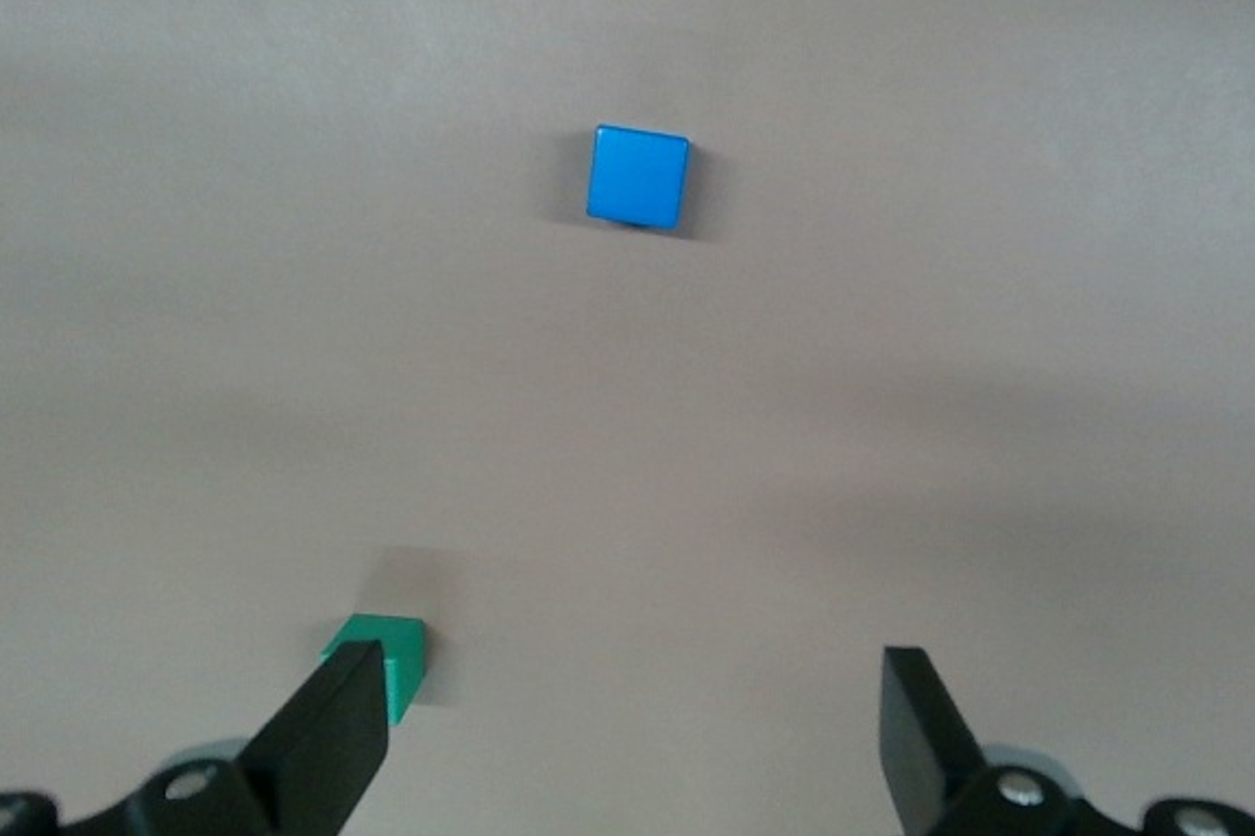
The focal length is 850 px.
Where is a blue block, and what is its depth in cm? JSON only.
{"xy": [637, 166], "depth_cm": 45.4}
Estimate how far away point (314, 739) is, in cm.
12.1
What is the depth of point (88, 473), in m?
0.552
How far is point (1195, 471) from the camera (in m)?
0.544
